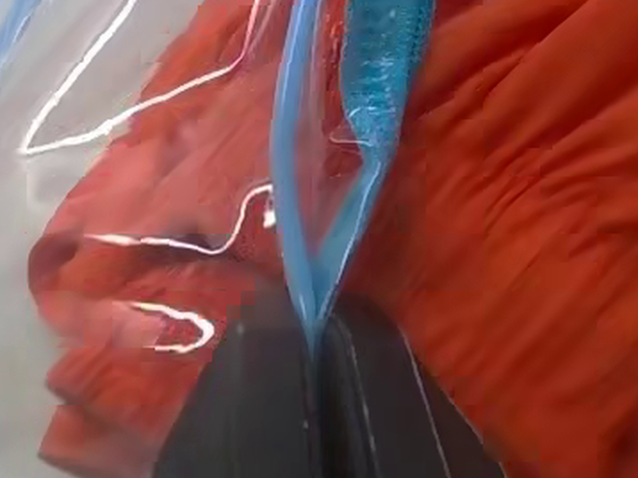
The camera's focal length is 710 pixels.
(1) Let me know the depth of the surface at (139, 129). In meters, please. Number only.
Solution: 0.130
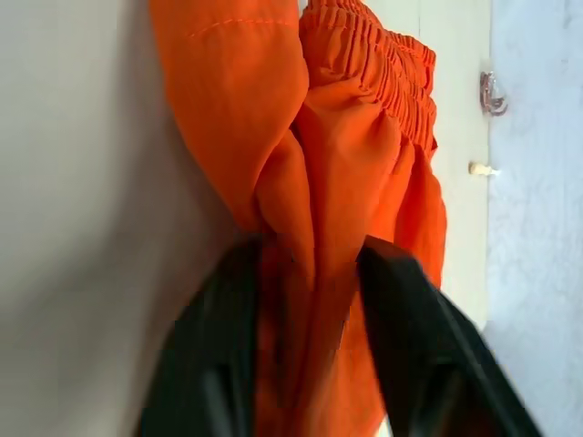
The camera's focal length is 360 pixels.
(2) Let me know the depth of the surface at (545, 350). In meters, please. Number only.
Solution: 0.576
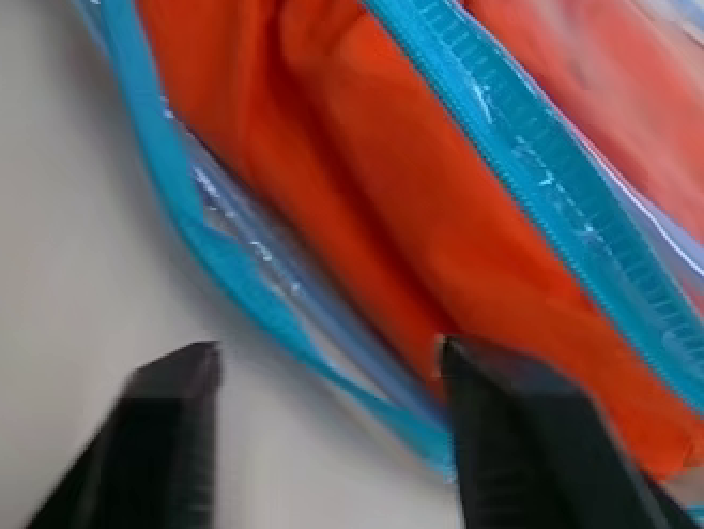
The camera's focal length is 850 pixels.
(3) Let me know the depth of the surface at (429, 307). In meters, please. Number only.
Solution: 0.157
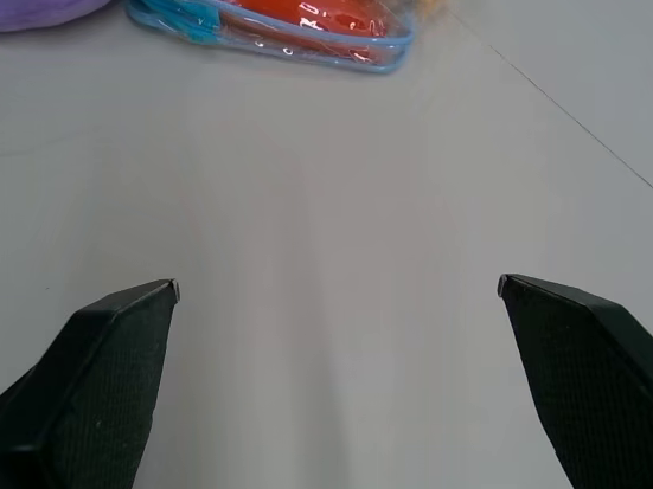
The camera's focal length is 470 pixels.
(4) Let me know the depth of the surface at (268, 366). In meters, please. Number only.
Solution: 0.190
